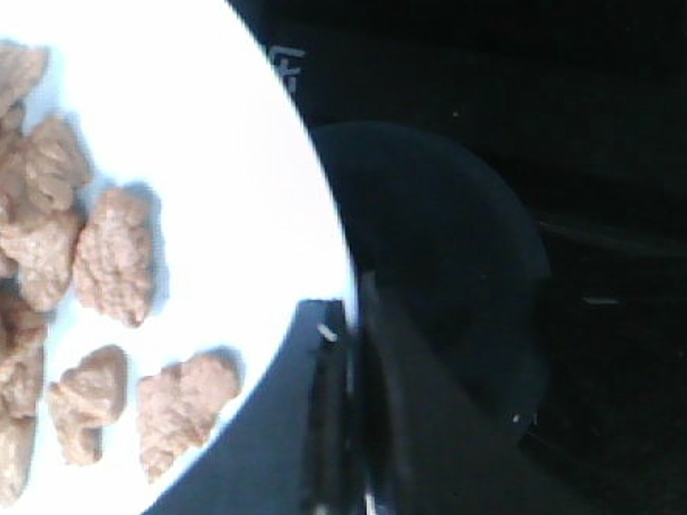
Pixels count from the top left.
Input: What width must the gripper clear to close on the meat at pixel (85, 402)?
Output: 1.5 centimeters.
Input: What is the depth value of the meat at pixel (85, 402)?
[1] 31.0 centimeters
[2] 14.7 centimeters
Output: [2]
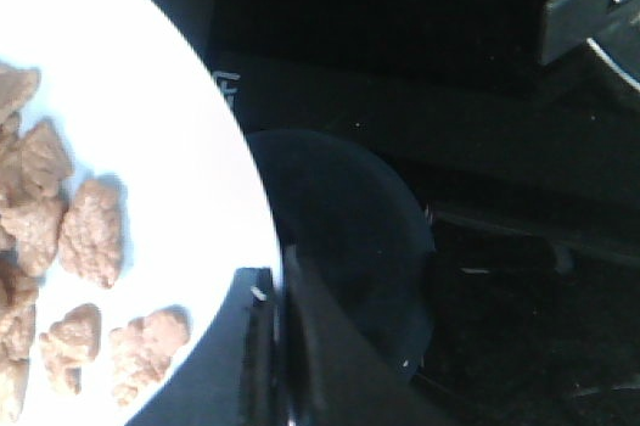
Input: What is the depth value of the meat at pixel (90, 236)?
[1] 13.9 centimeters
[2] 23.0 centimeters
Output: [1]
